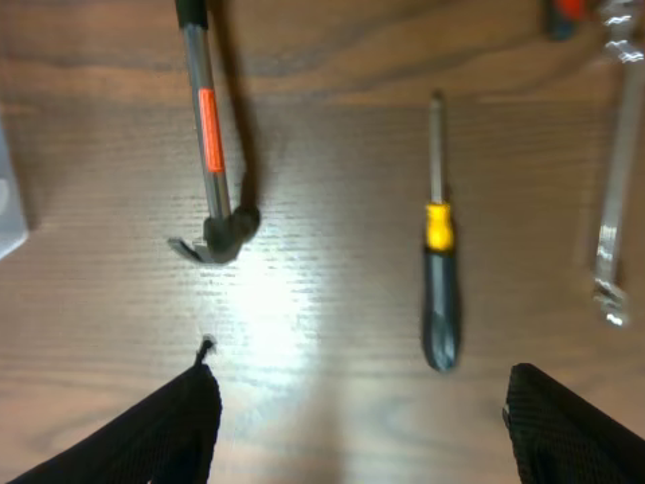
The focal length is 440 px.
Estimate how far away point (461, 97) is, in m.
0.204
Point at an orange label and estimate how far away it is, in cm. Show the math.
Position in the image: (212, 153)
Opposite edges: (204, 87), (216, 173)
Span in pixels = √((216 − 204)² + (173 − 87)²) = 87 px
Real span ≈ 3.6 cm
Distance = focal length × real span / span in pixels = 440 × 3.6 / 87 = 18.2 cm
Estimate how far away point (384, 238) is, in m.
0.234
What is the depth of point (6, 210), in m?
0.234
